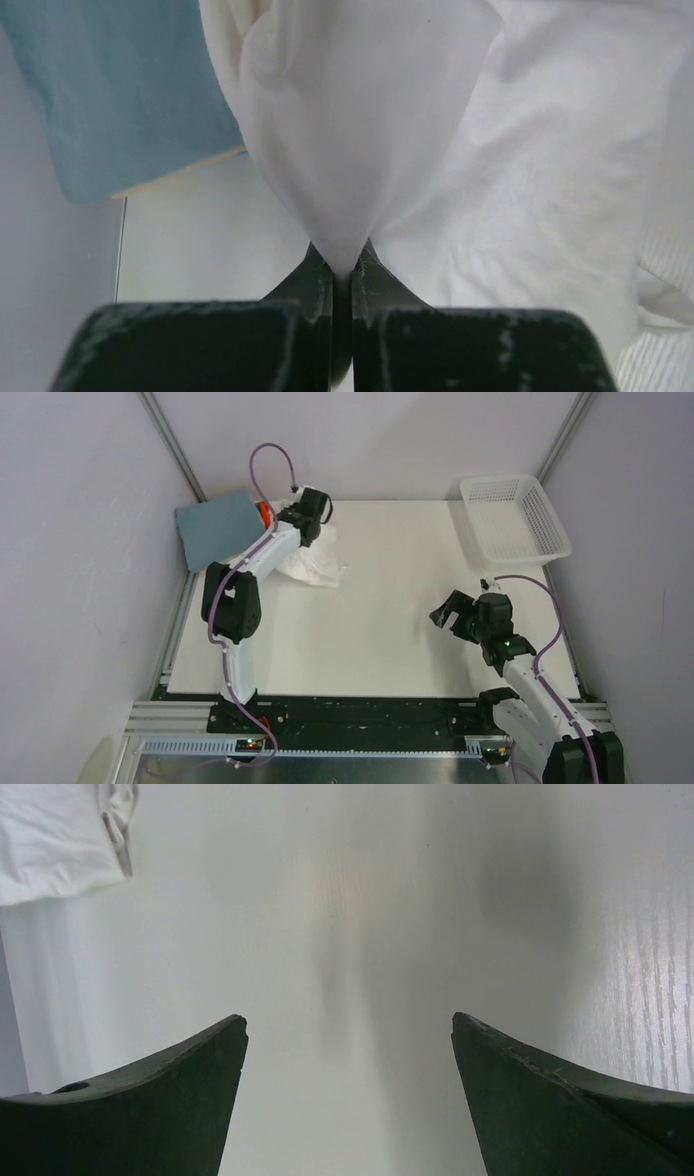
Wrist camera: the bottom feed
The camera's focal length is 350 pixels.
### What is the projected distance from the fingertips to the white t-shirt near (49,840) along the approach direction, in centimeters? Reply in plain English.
The approach depth from the fingertips to the white t-shirt near (49,840) is about 26.1 centimeters.

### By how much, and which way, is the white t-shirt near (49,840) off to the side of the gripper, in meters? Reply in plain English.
The left-right offset of the white t-shirt near (49,840) with respect to the end effector is 0.313 meters left.

